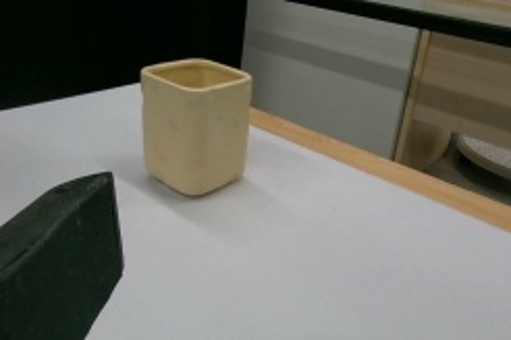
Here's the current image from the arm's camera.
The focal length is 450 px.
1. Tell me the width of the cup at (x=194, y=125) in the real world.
9.6 centimetres
